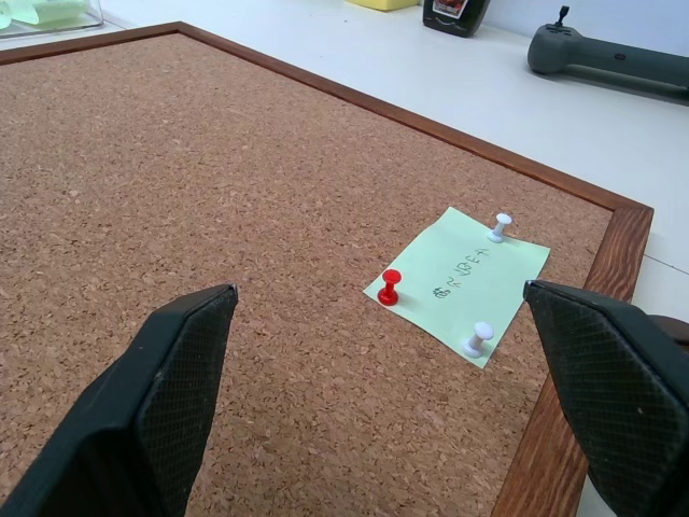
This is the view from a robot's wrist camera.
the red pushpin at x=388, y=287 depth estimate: 15.6 centimetres
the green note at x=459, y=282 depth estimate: 17.3 centimetres
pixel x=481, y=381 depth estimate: 14.0 centimetres
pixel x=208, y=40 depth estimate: 35.5 centimetres
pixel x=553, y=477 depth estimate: 11.7 centimetres
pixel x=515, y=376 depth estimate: 14.4 centimetres
